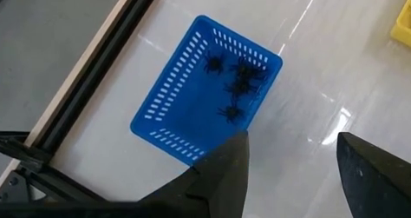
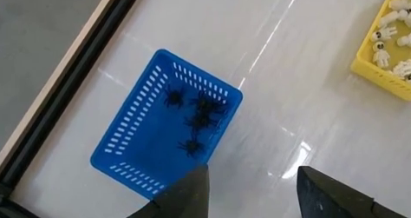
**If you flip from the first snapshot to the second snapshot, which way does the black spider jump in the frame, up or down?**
Down

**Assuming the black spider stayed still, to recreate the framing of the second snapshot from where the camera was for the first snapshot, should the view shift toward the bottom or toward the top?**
Toward the top

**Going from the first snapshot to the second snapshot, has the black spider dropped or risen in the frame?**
Dropped

